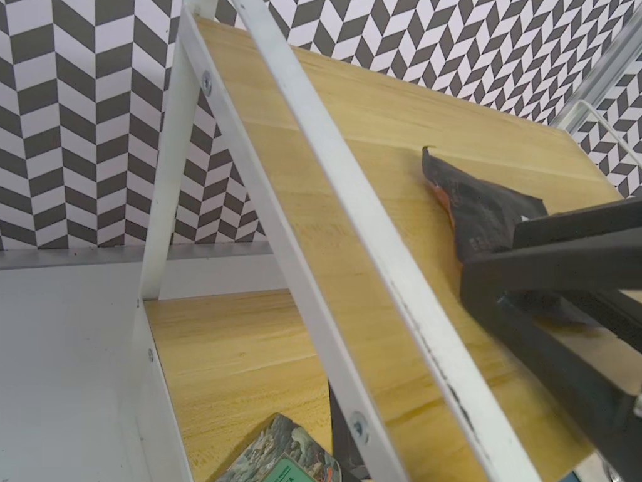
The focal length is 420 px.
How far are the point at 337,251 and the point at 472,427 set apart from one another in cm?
6.5

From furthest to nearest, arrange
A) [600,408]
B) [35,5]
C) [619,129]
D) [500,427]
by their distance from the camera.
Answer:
[619,129]
[35,5]
[600,408]
[500,427]

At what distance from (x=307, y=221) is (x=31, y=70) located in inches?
12.88

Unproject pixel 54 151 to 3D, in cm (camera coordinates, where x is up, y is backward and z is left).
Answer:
(6.8, -41.3, 22.4)

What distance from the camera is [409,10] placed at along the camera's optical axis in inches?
17.80

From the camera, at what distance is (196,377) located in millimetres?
257

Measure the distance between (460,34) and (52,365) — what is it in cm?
52.3

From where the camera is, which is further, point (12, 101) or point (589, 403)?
point (12, 101)

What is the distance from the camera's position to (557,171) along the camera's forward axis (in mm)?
263

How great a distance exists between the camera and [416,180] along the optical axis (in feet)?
0.613

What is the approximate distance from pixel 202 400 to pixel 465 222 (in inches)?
7.06

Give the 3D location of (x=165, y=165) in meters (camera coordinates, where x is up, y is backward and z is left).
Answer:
(0.029, -0.199, 0.065)

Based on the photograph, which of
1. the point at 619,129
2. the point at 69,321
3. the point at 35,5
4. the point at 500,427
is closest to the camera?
the point at 500,427

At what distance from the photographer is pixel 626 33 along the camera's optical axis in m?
0.620

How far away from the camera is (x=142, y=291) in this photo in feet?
0.862

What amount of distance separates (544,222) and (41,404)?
401 mm

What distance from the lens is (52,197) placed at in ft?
1.443

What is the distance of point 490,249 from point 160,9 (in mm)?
327

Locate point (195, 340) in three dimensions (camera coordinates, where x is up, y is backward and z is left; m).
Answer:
(-0.060, -0.272, 0.076)

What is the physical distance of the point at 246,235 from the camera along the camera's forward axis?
571 mm

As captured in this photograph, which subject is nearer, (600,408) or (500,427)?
(500,427)

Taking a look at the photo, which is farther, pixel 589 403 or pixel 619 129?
pixel 619 129

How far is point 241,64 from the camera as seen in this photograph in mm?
178
